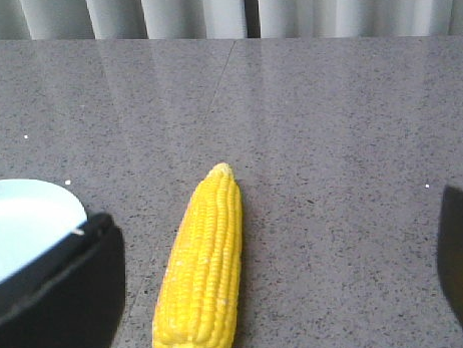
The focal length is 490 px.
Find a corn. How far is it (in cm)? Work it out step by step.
Location: (199, 267)
Edge pixels: (168, 260), (242, 266)
Apparent size = √((242 − 168)² + (266 − 260)²) = 74 px
True size ≈ 5.1 cm
Distance = focal length × true size / apparent size = 490 × 5.1 / 74 = 33.8 cm
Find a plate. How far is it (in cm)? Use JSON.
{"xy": [1, 231], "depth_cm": 41.7}
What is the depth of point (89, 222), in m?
0.108
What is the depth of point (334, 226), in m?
0.411
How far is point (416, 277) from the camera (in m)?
0.364
